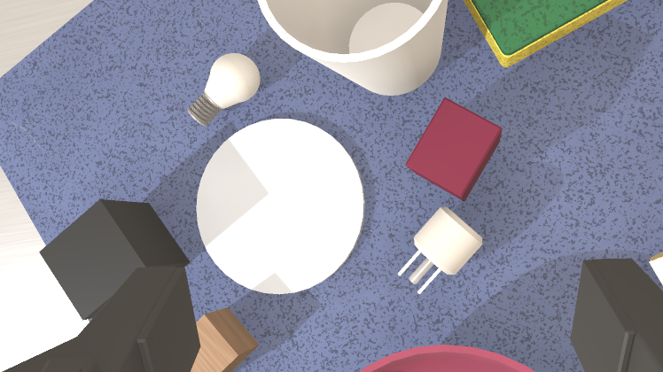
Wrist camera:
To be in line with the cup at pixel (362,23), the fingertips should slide 0.9 centimetres to the left.
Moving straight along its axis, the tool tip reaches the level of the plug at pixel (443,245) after 14.0 centimetres.
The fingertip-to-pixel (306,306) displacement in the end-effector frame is 3.9 centimetres to the left, 12.3 centimetres down and 16.0 centimetres forward.
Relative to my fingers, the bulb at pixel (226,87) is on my left.
